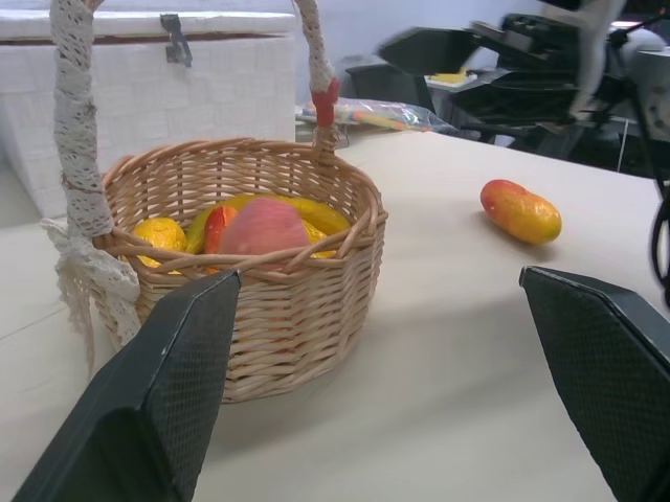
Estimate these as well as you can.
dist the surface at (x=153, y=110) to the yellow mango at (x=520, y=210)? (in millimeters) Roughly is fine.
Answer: 412
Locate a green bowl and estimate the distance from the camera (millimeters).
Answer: Can't see any green bowl
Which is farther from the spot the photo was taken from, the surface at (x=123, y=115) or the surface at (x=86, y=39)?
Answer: surface at (x=123, y=115)
